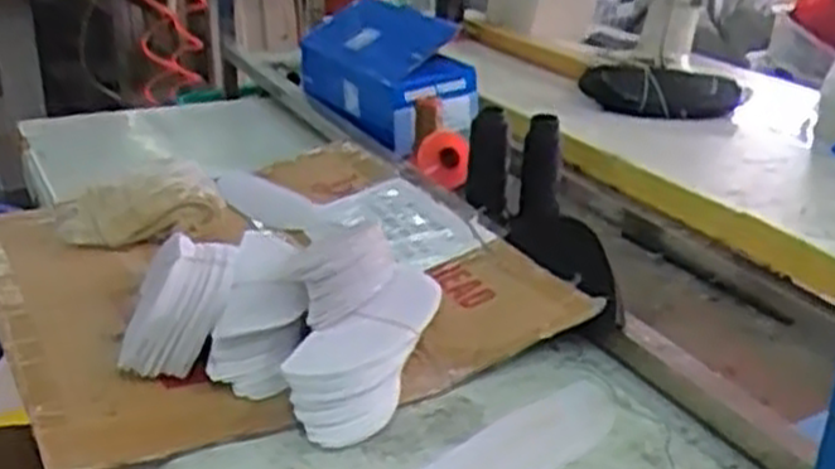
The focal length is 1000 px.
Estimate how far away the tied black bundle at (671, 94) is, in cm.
135.6
